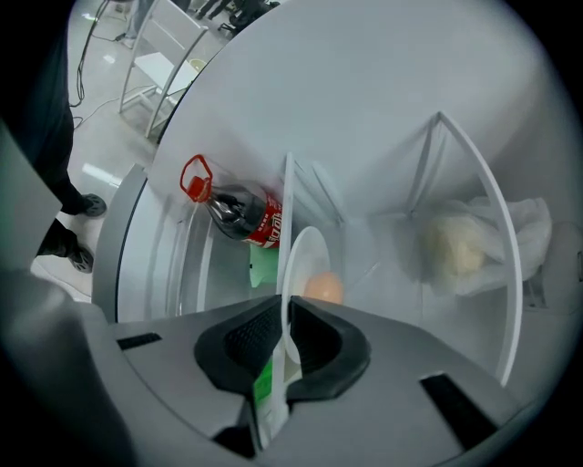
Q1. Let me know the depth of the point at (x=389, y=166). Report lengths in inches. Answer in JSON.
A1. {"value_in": 7.0}

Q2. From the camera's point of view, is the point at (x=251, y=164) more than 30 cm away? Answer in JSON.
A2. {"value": false}

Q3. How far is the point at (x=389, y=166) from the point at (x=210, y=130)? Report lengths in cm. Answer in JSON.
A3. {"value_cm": 26.2}

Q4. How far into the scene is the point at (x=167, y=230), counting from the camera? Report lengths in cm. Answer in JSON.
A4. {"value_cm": 26.4}

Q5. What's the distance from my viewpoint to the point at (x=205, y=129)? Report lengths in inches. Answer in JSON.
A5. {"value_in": 5.4}

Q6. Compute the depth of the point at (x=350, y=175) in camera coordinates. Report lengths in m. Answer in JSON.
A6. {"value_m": 0.213}

